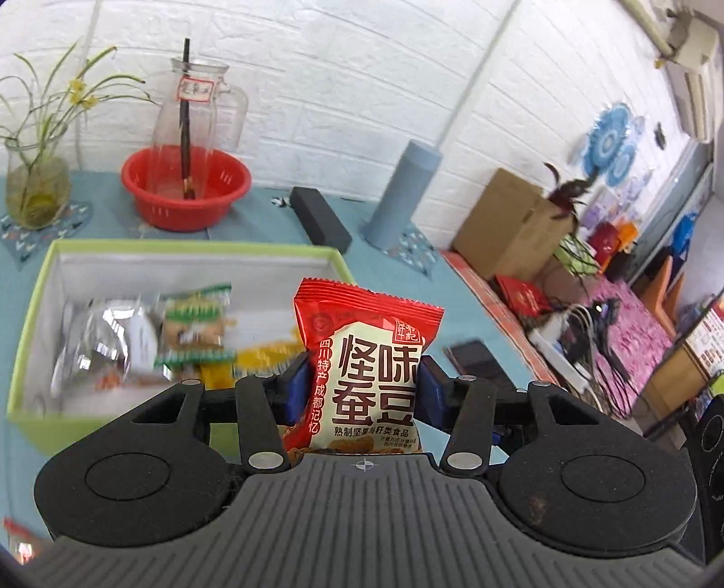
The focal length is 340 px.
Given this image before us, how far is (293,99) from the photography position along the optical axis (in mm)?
480

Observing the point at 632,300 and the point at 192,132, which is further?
the point at 632,300

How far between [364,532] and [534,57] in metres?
0.84

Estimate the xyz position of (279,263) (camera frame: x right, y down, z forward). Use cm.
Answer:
(-8.8, -1.9, 32.3)

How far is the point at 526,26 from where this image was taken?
498 mm

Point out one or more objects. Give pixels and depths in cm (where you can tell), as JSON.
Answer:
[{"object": "black case", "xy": [321, 221], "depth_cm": 50.2}, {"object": "glass jug", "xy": [194, 104]}, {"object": "phone", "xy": [475, 357], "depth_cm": 44.0}, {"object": "open green box", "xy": [31, 317]}, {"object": "plant vase", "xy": [36, 190]}, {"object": "blue-grey cylinder", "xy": [402, 194], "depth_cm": 51.6}]

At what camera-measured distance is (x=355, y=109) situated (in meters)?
0.54

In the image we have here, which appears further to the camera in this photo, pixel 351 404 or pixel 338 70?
pixel 338 70

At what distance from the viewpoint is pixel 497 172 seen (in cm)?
78.2

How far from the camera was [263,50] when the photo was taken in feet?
1.31

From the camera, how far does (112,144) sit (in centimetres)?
38.4

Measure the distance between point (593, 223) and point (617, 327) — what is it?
1.535 ft

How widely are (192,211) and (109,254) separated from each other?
153mm

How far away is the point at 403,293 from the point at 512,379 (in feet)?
0.68

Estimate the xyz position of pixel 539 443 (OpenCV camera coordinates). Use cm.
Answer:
(3.8, 3.6, 6.2)

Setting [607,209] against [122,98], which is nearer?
[122,98]

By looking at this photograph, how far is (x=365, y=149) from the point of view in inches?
23.84

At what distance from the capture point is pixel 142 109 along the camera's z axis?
1.234 ft
